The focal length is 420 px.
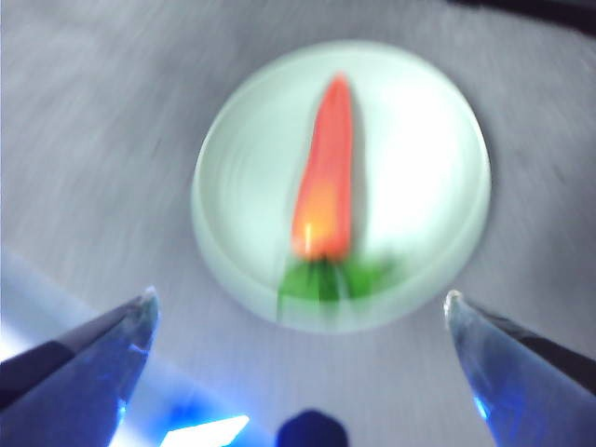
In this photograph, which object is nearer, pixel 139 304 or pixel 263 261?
pixel 139 304

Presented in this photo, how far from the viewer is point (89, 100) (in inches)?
15.04

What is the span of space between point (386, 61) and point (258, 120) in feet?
0.347

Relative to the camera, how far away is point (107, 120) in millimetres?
372

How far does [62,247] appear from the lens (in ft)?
1.151

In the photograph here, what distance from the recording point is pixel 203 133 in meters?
0.343

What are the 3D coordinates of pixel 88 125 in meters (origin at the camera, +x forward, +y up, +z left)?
(0.375, 0.086, 0.192)

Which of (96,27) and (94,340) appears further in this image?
(96,27)

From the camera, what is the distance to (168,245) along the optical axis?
32.7 centimetres

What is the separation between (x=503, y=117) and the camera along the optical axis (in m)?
0.288

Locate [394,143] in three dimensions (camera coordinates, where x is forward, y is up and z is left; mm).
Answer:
(302, 56, -64)

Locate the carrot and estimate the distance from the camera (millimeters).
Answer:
(326,178), 274 millimeters

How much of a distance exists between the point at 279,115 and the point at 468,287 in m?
0.187

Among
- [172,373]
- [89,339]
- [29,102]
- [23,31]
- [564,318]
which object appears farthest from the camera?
[23,31]

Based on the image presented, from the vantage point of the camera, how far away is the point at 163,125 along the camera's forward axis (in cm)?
35.6

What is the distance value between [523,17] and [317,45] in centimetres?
15.1

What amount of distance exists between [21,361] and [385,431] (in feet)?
0.189

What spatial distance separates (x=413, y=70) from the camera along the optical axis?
0.292 metres
